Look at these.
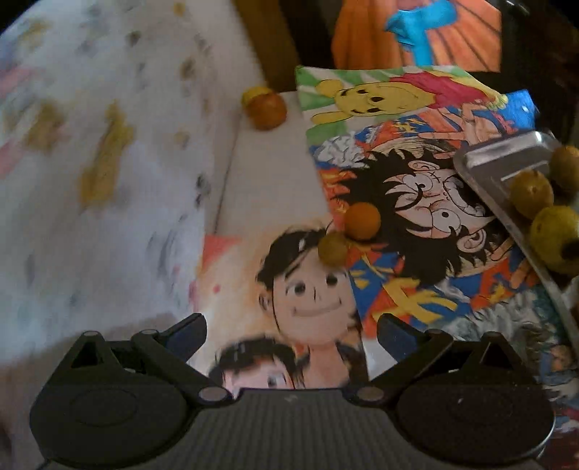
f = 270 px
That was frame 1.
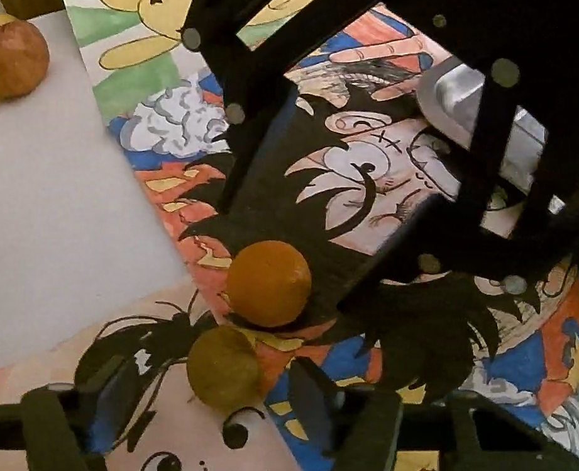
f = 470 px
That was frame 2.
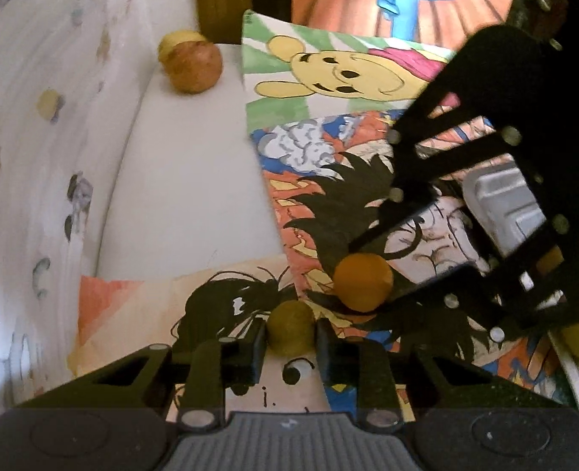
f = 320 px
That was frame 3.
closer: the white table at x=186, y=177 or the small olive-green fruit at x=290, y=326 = The small olive-green fruit
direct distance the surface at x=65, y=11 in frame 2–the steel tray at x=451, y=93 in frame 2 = 0.342 m
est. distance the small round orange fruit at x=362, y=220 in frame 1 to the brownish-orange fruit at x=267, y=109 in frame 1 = 0.272 m
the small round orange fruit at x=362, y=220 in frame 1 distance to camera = 0.222 m
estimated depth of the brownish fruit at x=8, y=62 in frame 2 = 0.281 m
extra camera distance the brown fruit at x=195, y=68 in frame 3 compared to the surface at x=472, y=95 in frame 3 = 0.181 m
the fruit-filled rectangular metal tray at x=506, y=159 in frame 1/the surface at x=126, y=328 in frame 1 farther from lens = The fruit-filled rectangular metal tray at x=506, y=159 in frame 1
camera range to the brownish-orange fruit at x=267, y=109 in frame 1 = 0.380 m
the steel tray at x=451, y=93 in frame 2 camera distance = 0.253 m
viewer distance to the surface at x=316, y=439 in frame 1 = 0.043 m
